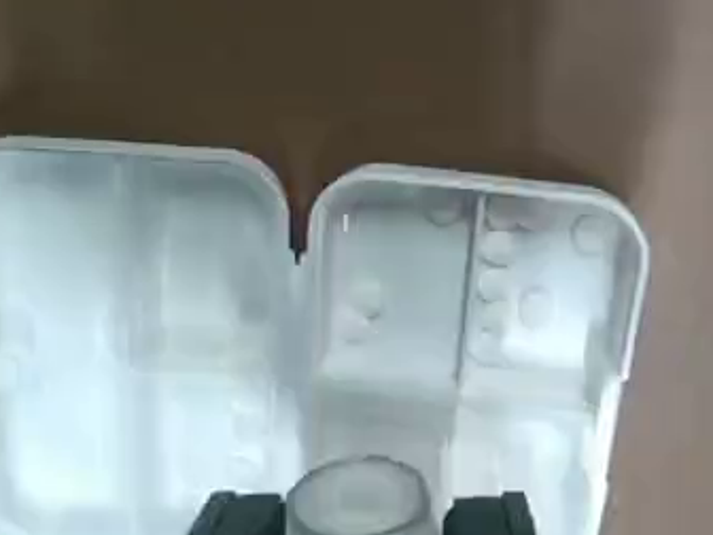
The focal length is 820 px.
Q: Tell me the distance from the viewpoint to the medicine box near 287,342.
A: 19.6cm
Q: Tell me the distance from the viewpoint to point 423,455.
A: 19.9cm
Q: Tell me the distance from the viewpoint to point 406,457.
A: 20.1cm
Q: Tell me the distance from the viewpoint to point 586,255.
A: 17.5cm
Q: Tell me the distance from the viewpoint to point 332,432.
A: 20.3cm
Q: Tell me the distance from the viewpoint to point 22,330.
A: 19.8cm
